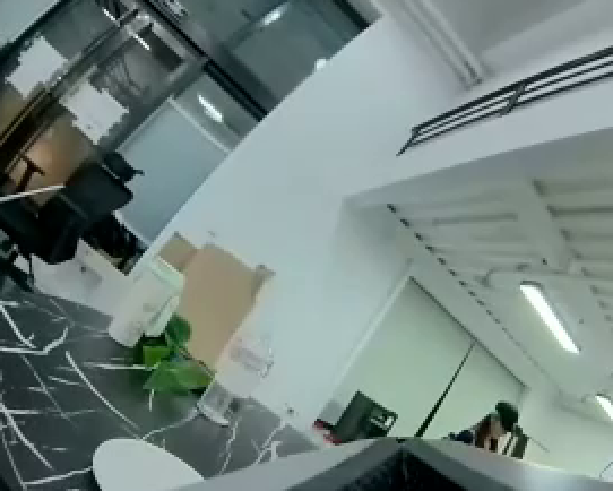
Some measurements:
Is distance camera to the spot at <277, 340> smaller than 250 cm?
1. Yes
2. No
2
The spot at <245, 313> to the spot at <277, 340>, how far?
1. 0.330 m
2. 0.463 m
2
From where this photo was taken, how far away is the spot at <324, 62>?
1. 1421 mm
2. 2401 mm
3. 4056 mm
3
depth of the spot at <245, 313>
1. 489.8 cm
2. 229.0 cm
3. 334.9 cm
3
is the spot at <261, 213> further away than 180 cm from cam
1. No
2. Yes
2
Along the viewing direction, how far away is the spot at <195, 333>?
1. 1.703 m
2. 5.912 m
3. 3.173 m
3
